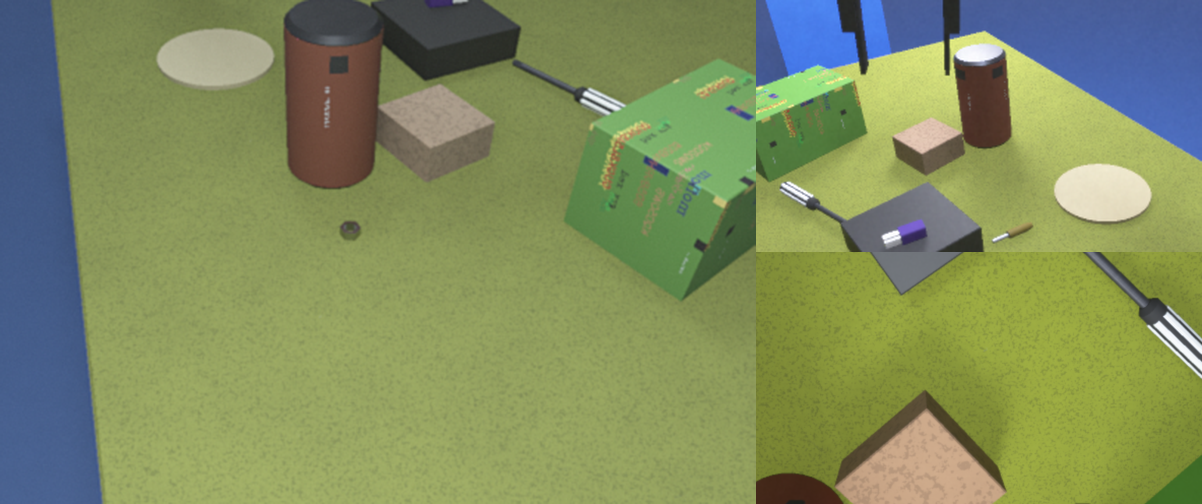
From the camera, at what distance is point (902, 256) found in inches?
9.68

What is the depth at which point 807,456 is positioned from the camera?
30.3cm

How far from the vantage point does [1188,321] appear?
30.7 cm

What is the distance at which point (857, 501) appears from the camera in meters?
0.278

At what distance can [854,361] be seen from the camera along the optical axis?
0.290 metres

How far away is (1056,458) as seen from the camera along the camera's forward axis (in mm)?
323

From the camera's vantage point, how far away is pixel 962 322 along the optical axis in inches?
11.47

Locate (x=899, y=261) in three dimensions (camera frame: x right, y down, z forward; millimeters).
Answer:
(-37, -54, 246)

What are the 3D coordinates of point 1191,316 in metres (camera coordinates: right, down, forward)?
(0.122, -0.035, 0.307)

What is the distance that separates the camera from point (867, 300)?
0.282m

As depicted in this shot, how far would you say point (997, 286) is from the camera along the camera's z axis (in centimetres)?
28.8
